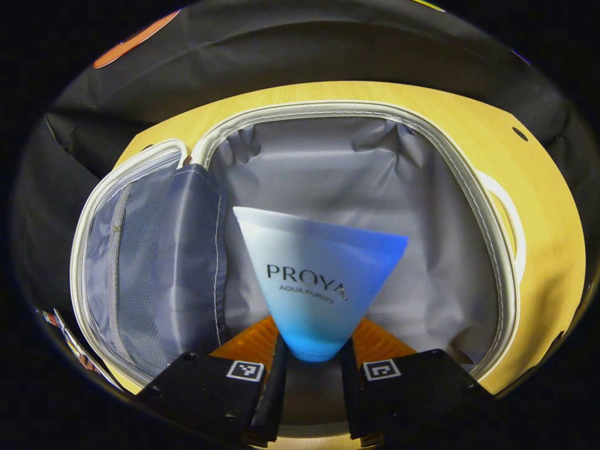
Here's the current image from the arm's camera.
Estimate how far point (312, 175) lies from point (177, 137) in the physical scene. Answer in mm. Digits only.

286

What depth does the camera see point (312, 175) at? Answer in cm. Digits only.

18.2

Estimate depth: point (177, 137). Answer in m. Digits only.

0.278

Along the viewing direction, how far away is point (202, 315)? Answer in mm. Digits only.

99

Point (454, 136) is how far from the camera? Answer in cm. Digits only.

20.8

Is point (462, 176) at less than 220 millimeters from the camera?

Yep

